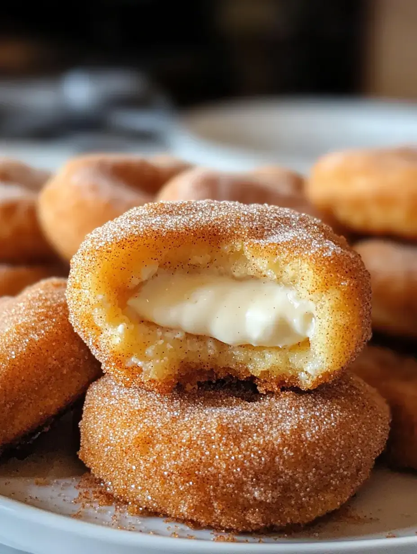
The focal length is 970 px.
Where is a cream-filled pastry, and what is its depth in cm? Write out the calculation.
Pixel: (219, 296)
Endpoints: (69, 289), (368, 305)
Apparent size = √((368 − 69)² + (305 − 289)²) = 299 px
Real size ≈ 7.0 cm
Depth = focal length × real size / apparent size = 970 × 7.0 / 299 = 22.7 cm
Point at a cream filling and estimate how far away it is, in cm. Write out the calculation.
Pixel: (225, 308)
Endpoints: (134, 295), (313, 322)
Apparent size = √((313 − 134)² + (322 − 295)²) = 181 px
Real size ≈ 4.3 cm
Depth = focal length × real size / apparent size = 970 × 4.3 / 181 = 23.0 cm
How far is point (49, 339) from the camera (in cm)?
23.7
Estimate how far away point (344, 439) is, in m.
0.22
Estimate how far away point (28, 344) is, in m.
0.24
